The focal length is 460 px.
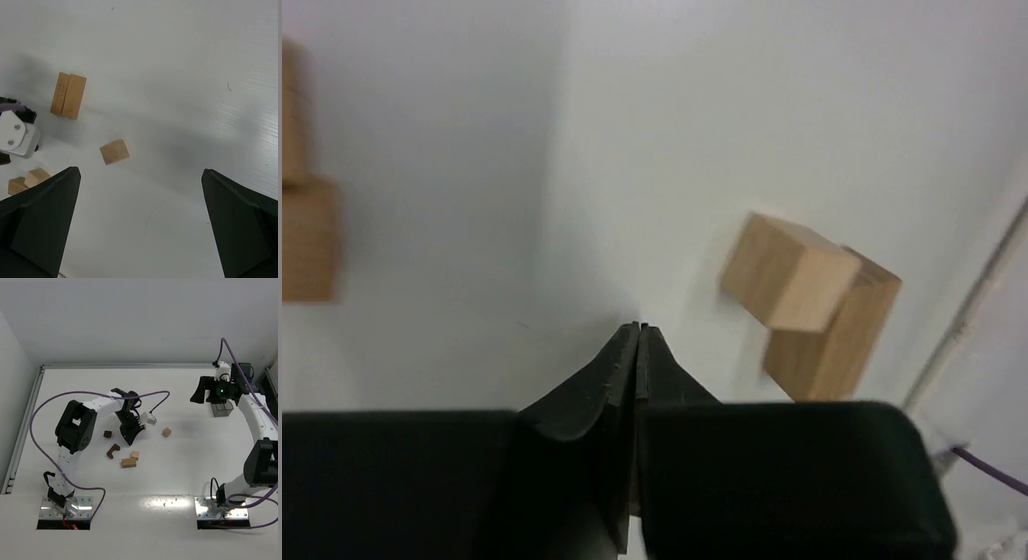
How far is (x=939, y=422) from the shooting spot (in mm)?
325

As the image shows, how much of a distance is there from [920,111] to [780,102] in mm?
68

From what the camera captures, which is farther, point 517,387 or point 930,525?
point 517,387

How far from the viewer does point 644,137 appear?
0.129 metres

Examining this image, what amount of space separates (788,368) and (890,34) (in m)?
0.126

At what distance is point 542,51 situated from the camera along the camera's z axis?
0.107 m

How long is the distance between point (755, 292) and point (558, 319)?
0.066m

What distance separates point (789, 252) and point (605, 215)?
0.059 m

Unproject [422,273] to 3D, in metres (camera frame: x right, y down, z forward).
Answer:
(-0.063, -0.002, 0.120)

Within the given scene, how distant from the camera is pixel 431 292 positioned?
0.124m

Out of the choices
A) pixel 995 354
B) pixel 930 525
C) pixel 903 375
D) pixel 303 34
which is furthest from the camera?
pixel 995 354

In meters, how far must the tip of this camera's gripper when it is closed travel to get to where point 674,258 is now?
0.029

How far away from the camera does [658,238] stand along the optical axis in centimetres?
14.8

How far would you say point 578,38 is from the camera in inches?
4.29

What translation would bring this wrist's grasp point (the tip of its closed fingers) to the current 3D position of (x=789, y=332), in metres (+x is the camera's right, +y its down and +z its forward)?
(0.060, 0.003, 0.039)

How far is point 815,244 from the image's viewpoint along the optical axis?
0.485 feet

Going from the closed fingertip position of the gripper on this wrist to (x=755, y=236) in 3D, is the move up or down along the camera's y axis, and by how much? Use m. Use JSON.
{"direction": "up", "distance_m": 0.034}

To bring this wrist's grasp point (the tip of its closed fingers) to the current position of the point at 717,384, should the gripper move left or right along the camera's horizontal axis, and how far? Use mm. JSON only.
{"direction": "right", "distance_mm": 32}

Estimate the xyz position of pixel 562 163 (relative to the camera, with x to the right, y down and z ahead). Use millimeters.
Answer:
(-26, -31, 122)

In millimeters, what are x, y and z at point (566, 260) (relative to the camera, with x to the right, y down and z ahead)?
(-28, -6, 138)

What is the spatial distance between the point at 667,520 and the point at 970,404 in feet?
1.275

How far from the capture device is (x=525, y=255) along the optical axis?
0.430 feet

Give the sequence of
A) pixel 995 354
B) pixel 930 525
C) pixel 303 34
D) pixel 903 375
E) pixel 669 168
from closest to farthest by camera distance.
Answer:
pixel 930 525 < pixel 303 34 < pixel 669 168 < pixel 903 375 < pixel 995 354

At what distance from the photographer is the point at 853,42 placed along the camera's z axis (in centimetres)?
14.3

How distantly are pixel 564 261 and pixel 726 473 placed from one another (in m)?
0.113

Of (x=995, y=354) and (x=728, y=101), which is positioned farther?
(x=995, y=354)

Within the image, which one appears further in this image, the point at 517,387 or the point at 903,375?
the point at 903,375
